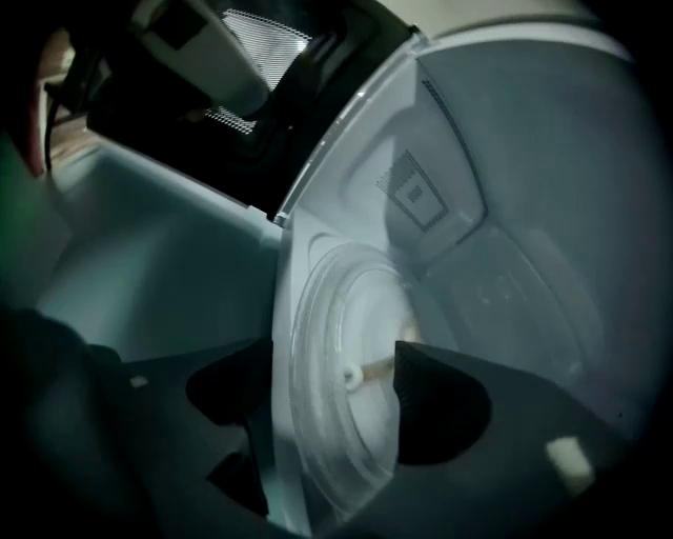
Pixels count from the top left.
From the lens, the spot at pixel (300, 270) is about 115 mm away.
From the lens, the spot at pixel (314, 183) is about 144 mm away.
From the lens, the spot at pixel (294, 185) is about 152 mm away.
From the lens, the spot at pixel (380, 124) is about 108 mm away.
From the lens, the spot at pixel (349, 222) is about 197 mm away.
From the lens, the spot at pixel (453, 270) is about 249 mm away.
